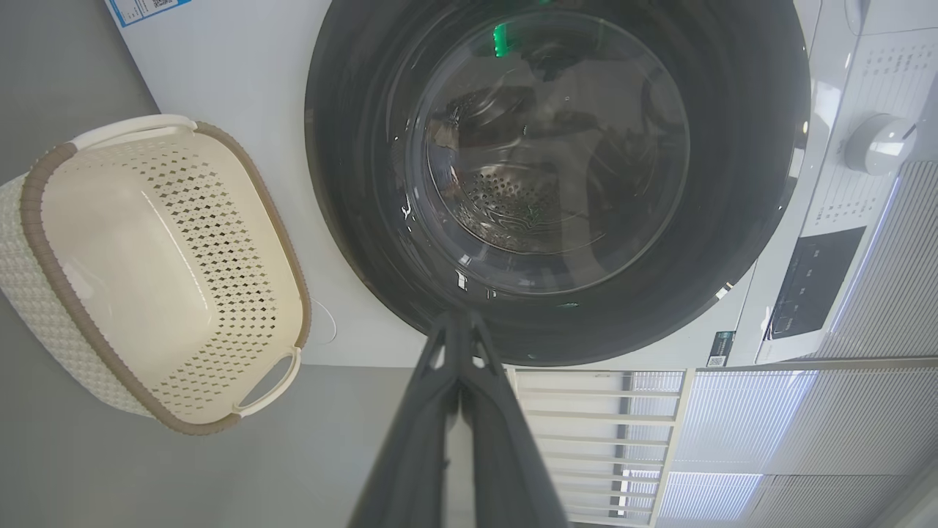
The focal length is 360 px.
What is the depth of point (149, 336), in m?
0.401
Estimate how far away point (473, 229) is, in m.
0.450
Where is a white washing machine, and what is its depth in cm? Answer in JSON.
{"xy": [574, 163], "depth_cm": 39.2}
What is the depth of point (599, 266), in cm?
40.7
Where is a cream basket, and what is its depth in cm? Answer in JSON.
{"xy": [151, 279], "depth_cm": 41.0}
